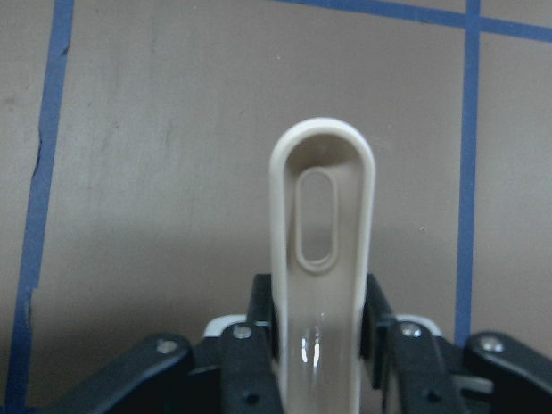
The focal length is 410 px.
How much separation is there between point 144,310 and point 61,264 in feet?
0.16

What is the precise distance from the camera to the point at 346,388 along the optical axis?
0.502 feet

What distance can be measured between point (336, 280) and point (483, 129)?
15.6 cm

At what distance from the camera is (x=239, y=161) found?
23.0cm

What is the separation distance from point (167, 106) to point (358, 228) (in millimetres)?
140

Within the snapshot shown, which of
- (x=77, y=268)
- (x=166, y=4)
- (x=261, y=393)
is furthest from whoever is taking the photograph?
(x=166, y=4)

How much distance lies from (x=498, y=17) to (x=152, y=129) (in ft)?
0.73

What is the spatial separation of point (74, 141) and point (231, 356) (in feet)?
0.57

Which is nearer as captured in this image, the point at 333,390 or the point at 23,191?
the point at 333,390

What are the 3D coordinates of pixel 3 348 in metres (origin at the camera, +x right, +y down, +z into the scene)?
(-0.136, 0.071, 0.207)

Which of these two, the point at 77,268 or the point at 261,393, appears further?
the point at 77,268

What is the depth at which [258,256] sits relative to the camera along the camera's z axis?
0.22m

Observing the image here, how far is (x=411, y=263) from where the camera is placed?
0.760 feet

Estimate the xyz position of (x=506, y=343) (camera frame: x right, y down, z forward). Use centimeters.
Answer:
(5.8, 3.4, 10.3)

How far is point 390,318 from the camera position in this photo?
120 mm

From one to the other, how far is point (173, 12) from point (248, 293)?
0.539 ft

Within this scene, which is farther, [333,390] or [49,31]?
[49,31]

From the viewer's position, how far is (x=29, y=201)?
8.56 inches

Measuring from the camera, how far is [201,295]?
0.22 metres

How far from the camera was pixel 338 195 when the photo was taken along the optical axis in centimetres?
15.2

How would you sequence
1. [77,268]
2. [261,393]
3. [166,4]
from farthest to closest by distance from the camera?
[166,4] → [77,268] → [261,393]

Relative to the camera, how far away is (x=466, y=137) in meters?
0.24

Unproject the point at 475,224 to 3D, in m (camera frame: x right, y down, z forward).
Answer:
(0.116, 0.010, 0.238)
